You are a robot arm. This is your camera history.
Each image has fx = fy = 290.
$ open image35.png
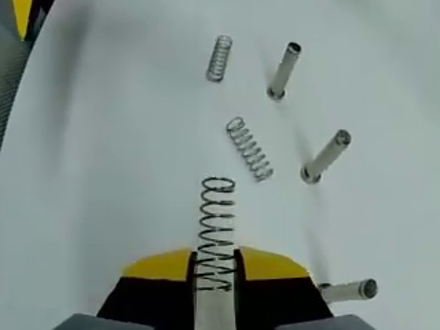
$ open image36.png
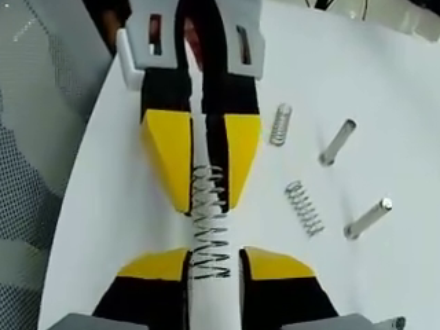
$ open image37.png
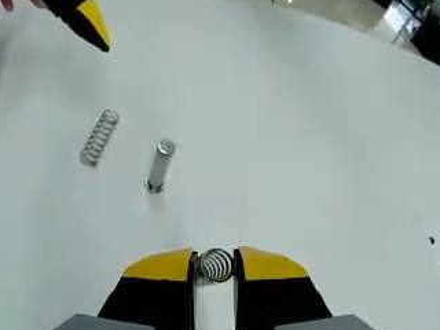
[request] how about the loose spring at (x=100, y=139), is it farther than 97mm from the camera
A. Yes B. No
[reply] A
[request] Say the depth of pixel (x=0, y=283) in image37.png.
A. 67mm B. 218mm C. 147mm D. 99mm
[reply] C
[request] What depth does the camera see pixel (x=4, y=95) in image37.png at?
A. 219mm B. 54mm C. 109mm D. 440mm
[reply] A
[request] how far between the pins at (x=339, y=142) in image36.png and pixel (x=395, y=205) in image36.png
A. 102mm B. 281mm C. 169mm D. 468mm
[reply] A
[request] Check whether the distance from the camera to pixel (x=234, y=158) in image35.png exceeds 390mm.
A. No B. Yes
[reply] A
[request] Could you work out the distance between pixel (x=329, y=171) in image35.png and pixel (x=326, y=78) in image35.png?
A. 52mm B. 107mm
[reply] B
